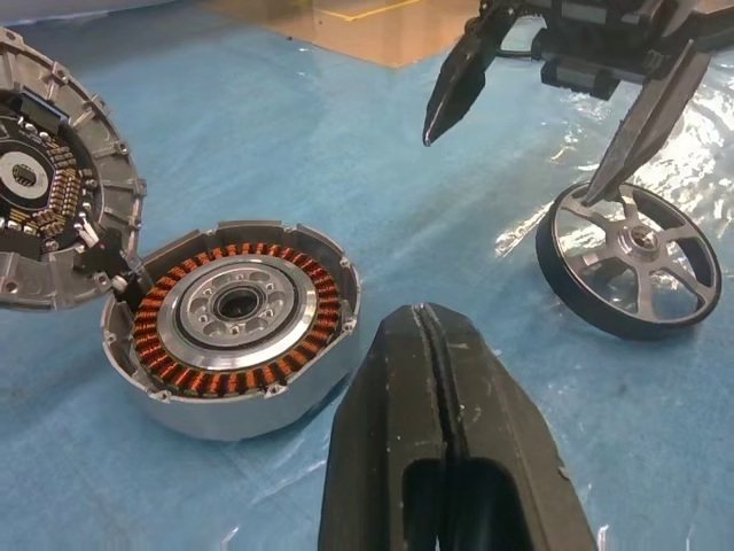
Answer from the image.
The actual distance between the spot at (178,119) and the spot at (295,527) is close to 30.8 centimetres.
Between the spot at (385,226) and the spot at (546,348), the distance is 10.8 centimetres.
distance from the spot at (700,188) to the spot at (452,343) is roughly 29.9 centimetres
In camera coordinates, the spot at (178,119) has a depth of 33.9 centimetres.
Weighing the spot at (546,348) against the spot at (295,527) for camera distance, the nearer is the spot at (295,527).
